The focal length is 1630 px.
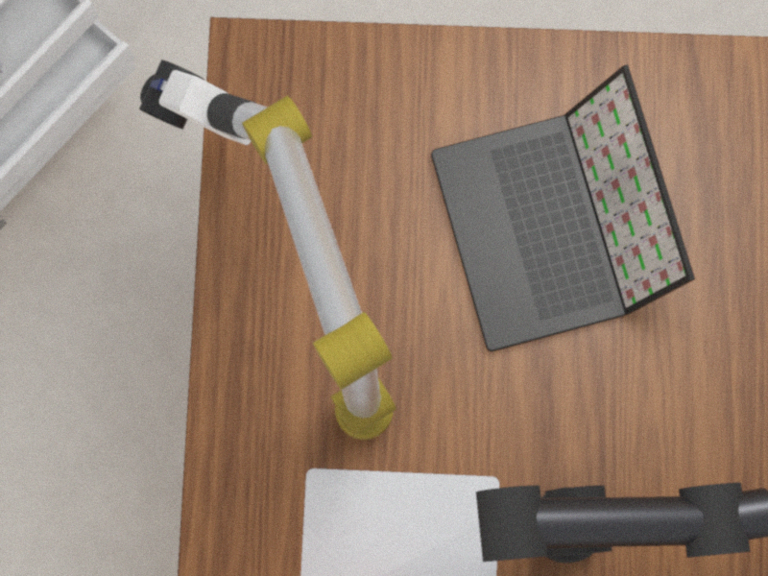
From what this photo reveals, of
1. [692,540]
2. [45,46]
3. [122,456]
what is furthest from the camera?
[122,456]

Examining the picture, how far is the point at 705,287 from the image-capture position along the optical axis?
2383 mm

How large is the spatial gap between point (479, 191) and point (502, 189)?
0.034 meters

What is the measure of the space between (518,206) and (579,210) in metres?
0.089

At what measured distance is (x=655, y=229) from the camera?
2247 mm

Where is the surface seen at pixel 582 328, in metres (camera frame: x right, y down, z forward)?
(0.288, 0.059, 2.372)

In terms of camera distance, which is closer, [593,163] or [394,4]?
[593,163]

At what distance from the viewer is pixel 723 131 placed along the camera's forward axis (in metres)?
2.427

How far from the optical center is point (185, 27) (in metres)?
3.231

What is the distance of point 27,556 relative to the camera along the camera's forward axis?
304.1 cm

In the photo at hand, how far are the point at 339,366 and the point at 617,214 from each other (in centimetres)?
66.2

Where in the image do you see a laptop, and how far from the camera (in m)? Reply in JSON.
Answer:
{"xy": [564, 219], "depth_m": 2.389}

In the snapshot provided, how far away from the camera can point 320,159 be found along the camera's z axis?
2.417 meters

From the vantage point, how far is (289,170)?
2.023 metres

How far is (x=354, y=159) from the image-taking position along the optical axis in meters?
2.418

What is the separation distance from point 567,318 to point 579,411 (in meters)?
0.135

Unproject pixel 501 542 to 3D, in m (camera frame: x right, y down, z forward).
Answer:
(0.143, 0.310, 1.989)

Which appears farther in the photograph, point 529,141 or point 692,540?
point 529,141
